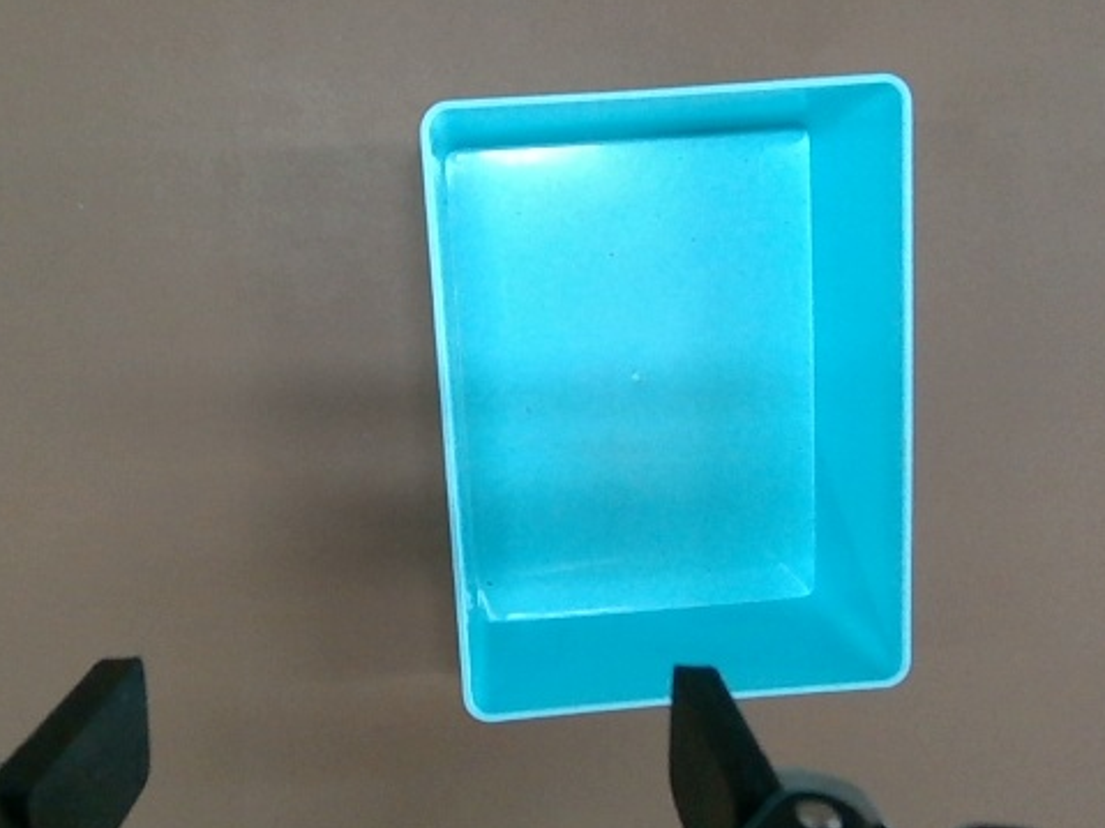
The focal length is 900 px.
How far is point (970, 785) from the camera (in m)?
0.591
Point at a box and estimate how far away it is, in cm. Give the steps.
Location: (866, 381)
Endpoints: (443, 411), (910, 383)
Size in pixels = √((910 − 443)² + (411 − 383)²) = 468 px
Real size ≈ 25.9 cm
Depth = focal length × real size / size in pixels = 900 × 25.9 / 468 = 49.8 cm
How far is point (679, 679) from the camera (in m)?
0.144
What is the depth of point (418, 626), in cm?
56.5
